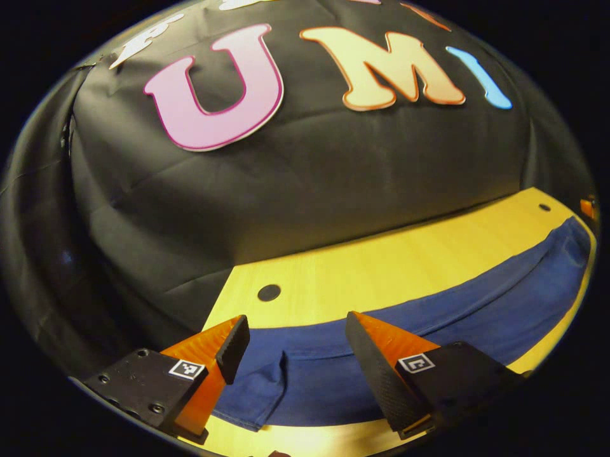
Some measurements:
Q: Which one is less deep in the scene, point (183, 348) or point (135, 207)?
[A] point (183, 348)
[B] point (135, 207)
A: [A]
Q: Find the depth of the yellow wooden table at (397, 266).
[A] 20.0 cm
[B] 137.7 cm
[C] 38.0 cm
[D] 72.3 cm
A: [C]
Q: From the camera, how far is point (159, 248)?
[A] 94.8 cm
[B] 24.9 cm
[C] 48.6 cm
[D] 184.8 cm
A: [C]
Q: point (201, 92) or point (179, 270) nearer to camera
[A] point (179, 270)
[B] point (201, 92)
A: [B]
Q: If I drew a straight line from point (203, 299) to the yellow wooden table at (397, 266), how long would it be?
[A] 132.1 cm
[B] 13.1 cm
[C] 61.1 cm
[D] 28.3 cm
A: [C]
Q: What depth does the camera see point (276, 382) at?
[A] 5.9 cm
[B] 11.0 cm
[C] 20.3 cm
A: [C]
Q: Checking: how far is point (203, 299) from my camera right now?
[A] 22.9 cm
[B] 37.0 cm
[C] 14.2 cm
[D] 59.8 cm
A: [D]
